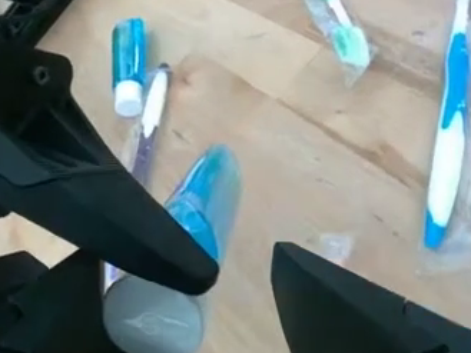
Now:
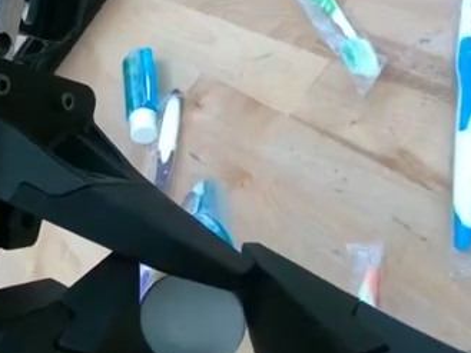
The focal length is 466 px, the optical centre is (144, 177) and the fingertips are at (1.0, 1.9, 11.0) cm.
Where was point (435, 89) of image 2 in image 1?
[423, 84]
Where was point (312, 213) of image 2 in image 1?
[290, 201]
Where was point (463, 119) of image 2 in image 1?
[446, 117]
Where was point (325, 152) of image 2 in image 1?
[308, 140]
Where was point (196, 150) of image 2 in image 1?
[180, 128]
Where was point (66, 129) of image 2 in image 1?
[39, 105]
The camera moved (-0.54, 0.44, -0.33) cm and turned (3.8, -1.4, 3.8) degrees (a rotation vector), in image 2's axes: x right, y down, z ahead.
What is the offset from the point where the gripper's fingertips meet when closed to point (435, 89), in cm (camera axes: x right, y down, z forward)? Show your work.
Match in image 1: (423, 84)
Lens distortion: small
With the camera's turn undone = (423, 84) rotated by (-3.8, 1.4, -3.8) degrees = (429, 96)
Parallax in y = 96 − 89 = 7 px, too small to triangulate
Depth ≈ 25.7 cm
Right of the camera ≈ 16.3 cm
Down from the camera ≈ -4.9 cm
Offset = (right, down, depth) − fingertips = (16.3, -4.9, 25.7) − (1.0, 1.9, 11.0) = (15.3, -6.8, 14.7) cm
Would the fingertips close on that exact spot? no
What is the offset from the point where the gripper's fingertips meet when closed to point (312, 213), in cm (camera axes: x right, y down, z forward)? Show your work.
Match in image 1: (290, 201)
Lens distortion: small
With the camera's turn undone = (290, 201) rotated by (-3.8, 1.4, -3.8) degrees = (306, 222)
Parallax in y = 222 − 213 = 9 px, too small to triangulate
Depth ≈ 27.4 cm
Right of the camera = (x − centre x) × depth / focal length = (312 − 144) × 27.4 / 466 = 9.9 cm
Down from the camera = (y − centre y) × depth / focal length = (213 − 177) × 27.4 / 466 = 2.1 cm
Offset = (right, down, depth) − fingertips = (9.9, 2.1, 27.4) − (1.0, 1.9, 11.0) = (8.9, 0.2, 16.4) cm
Would the fingertips close on that exact spot? no
